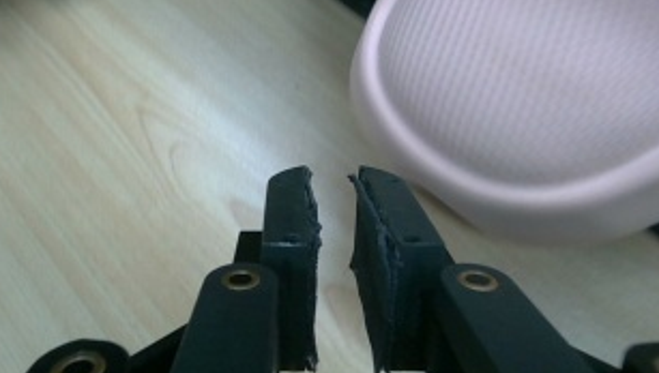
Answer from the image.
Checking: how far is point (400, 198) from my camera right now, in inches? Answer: The camera is 3.8 inches from point (400, 198).
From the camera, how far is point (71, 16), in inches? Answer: Roughly 10.0 inches from the viewpoint.
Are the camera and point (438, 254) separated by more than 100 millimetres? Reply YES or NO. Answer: NO.
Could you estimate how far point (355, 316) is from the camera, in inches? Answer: The depth is 7.6 inches.
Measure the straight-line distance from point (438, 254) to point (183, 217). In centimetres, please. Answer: Around 15.3 centimetres.
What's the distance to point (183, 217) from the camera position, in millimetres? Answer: 208 millimetres or so.
